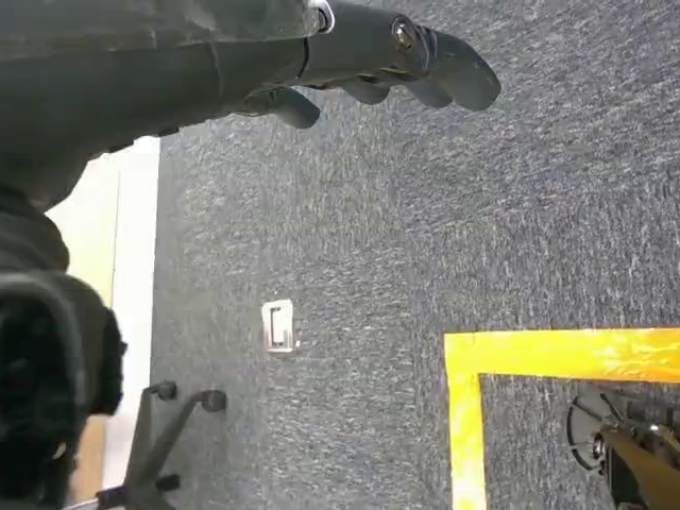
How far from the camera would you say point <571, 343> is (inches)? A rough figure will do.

22 in

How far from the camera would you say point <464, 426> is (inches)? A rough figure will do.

26 in

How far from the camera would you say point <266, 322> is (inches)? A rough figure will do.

44 in

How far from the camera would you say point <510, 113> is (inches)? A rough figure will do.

25 in

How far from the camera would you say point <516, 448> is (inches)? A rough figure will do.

24 in

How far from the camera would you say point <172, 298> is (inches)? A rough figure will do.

61 in

